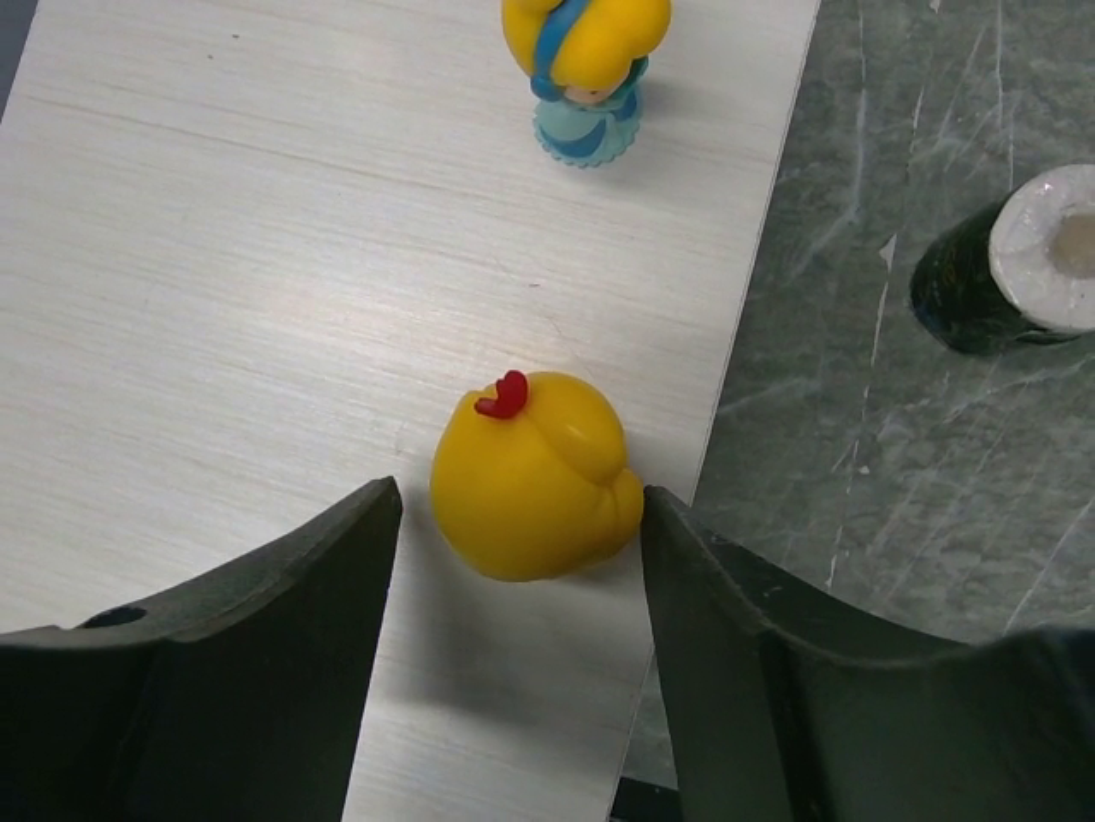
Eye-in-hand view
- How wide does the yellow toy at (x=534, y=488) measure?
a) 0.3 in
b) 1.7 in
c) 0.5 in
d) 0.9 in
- b) 1.7 in
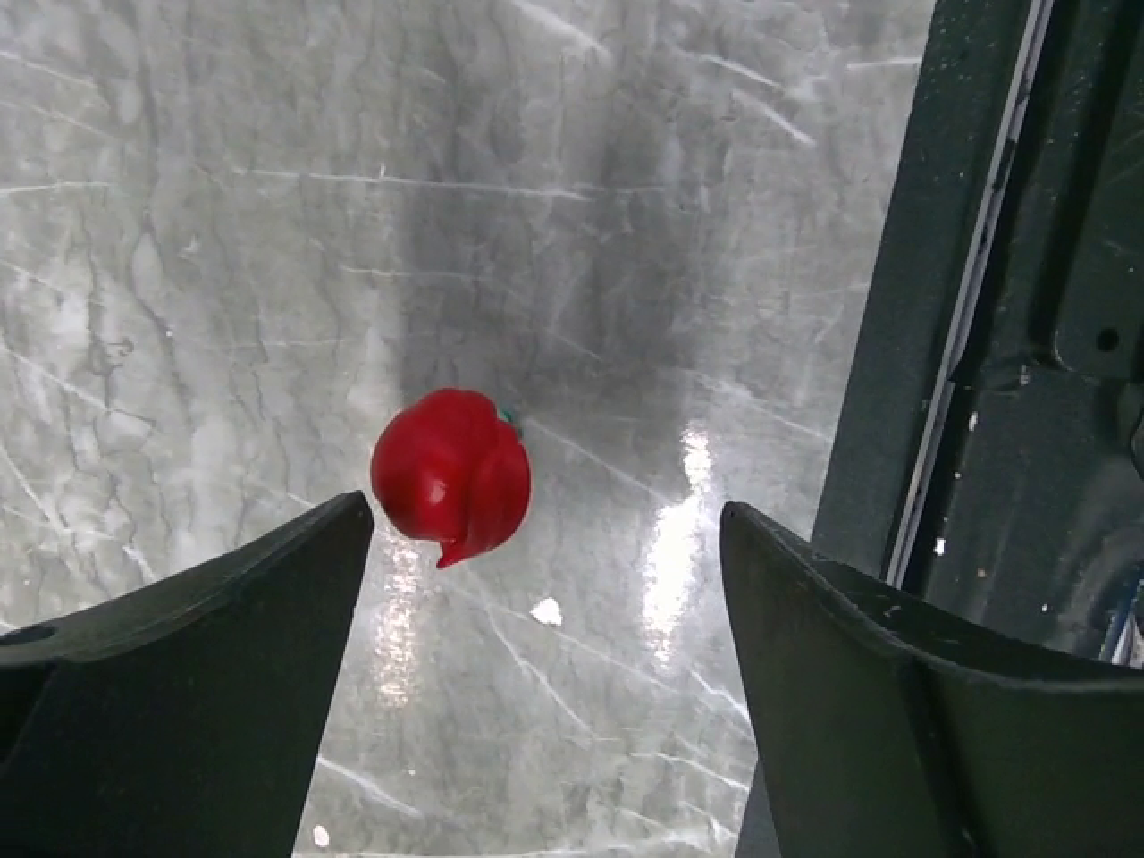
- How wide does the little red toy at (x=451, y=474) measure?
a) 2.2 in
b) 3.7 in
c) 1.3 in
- c) 1.3 in
